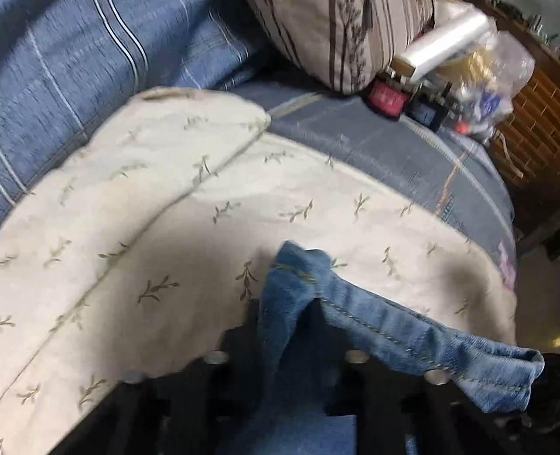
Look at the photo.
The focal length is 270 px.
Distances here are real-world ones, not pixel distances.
Give me the direct distance from point [291, 167] to point [302, 324]. Tell me briefly.
144 mm

How much deeper does point [428, 271] sit in the image than point [204, 345]? Tell me briefly.
66 mm.

Camera-to-point [302, 324] range? Tell me briefly.
Depth: 104 mm.

